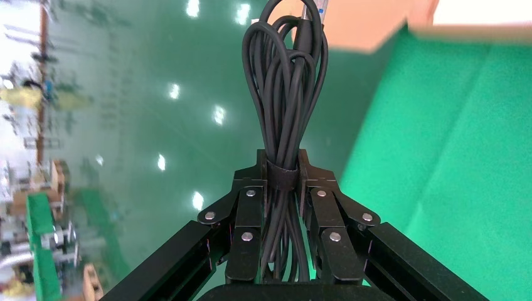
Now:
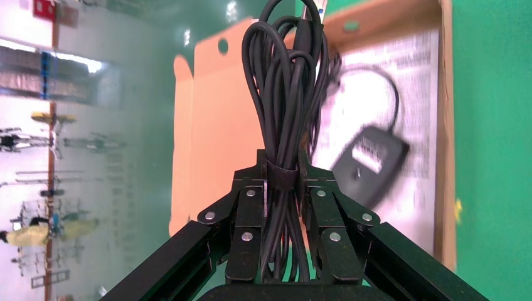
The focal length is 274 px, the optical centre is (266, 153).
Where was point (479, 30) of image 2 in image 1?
out of view
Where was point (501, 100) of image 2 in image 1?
out of view
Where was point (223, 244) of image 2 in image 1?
on the gripper
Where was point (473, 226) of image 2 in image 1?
out of view
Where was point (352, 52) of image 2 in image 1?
out of view
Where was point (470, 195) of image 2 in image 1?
out of view
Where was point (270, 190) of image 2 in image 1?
moved
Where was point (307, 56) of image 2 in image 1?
moved
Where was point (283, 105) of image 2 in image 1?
moved
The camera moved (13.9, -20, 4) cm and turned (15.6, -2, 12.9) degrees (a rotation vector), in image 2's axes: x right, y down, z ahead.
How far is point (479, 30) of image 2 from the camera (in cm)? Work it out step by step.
Same point in image 1: out of view, so can't triangulate
Estimated depth ≈ 21.7 cm
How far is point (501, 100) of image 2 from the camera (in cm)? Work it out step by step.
Same point in image 1: out of view, so can't triangulate
Estimated depth ≈ 20.7 cm
